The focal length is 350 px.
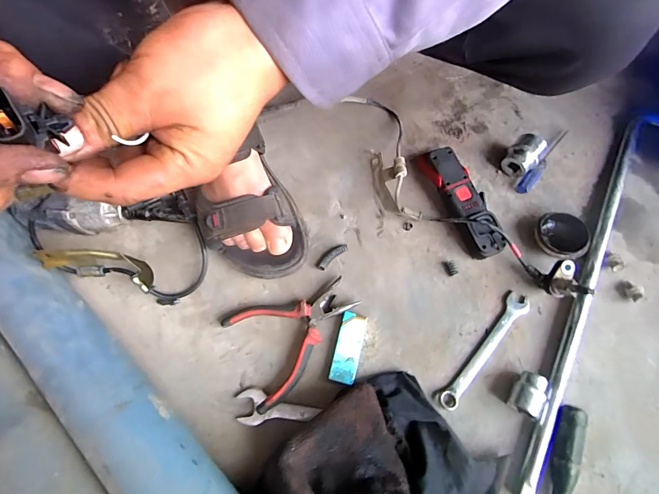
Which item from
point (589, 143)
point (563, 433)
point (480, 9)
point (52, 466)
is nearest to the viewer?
point (480, 9)

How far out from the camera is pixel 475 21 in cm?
21.5

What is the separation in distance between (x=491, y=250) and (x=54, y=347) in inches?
17.82

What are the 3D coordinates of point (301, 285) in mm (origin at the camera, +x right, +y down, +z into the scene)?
(-33, 45, 417)

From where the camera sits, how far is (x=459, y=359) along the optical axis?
1.260 ft

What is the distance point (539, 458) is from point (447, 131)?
0.401m

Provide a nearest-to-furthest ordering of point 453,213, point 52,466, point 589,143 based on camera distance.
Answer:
point 52,466 → point 453,213 → point 589,143

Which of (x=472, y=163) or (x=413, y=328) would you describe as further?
(x=472, y=163)

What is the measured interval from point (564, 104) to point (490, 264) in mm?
268

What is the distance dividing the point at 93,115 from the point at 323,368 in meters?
0.312

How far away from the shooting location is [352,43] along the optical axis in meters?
0.193

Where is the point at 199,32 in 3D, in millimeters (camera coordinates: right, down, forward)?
(-63, -104, 170)

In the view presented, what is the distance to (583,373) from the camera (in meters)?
0.376

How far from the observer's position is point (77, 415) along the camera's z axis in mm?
302

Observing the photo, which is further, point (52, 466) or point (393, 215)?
point (393, 215)

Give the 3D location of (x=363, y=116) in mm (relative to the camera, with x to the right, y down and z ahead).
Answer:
(50, -191, 513)

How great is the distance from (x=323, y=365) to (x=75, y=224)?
1.089ft

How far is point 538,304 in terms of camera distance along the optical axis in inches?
15.68

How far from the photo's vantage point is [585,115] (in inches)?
19.10

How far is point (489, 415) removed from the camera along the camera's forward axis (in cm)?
36.4

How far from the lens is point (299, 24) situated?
0.580 feet

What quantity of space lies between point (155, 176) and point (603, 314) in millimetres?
466
